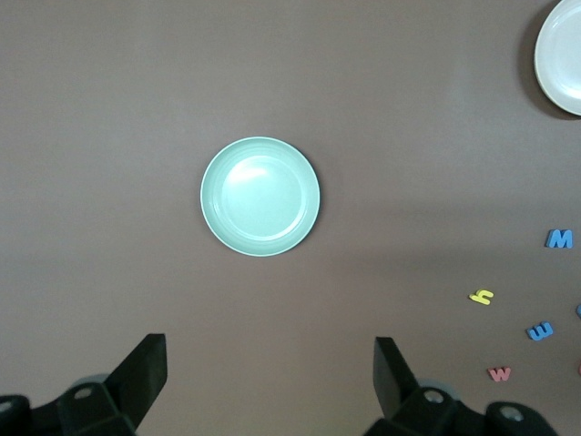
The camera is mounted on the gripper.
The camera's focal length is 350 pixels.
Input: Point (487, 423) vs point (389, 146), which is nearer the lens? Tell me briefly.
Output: Point (487, 423), I think.
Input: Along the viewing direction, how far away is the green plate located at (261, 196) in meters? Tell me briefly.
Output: 0.609 metres from the camera.
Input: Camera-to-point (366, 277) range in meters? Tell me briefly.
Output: Somewhere near 0.624 metres.
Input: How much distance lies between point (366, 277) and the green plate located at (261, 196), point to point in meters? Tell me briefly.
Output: Best guess: 0.233 metres.
